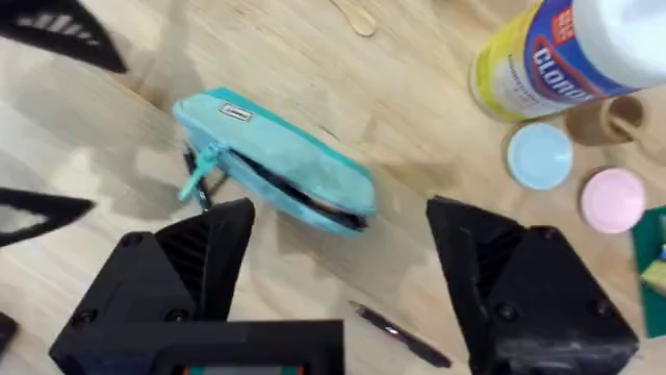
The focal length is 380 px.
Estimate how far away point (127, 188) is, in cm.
43.7
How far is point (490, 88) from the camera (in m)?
0.416
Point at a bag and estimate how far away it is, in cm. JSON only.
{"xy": [277, 156], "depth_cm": 36.3}
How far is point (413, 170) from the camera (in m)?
0.460
